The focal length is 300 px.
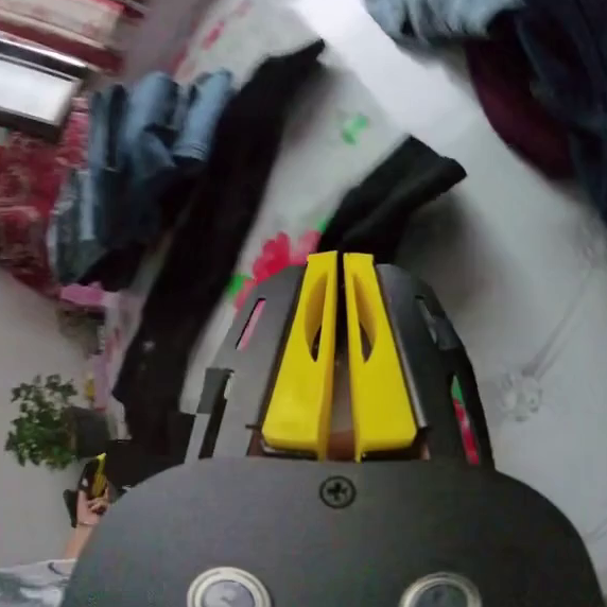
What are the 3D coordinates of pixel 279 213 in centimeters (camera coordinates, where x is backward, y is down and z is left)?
(-37.0, -11.4, 3.2)

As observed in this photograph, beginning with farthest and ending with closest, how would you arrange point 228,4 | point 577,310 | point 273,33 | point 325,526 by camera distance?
point 228,4 > point 273,33 > point 577,310 > point 325,526

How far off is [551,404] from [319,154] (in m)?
0.340

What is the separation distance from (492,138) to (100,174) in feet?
1.861

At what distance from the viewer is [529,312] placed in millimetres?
173

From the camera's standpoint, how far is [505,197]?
18.2cm

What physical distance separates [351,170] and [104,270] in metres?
0.860

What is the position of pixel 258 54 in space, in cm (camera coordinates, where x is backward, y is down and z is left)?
(-46.9, -50.3, 10.4)

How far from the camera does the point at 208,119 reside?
48.7cm

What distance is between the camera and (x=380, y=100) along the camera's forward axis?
263mm

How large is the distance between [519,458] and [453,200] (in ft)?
0.694

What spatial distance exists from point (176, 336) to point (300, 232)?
1.169 feet

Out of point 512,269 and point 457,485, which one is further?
point 512,269

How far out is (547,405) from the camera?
0.161 m

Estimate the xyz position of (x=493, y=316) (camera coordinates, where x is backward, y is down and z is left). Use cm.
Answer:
(-19.1, 1.3, -13.9)

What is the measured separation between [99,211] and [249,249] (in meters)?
0.353

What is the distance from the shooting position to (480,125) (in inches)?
7.52

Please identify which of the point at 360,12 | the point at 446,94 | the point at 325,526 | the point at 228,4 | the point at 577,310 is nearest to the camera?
the point at 325,526

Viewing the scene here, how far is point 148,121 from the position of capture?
39.2 cm

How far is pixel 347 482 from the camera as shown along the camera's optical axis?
0.165 feet

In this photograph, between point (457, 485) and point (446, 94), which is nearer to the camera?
point (457, 485)

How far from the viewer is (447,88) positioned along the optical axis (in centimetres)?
20.9

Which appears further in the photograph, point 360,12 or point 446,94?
point 360,12
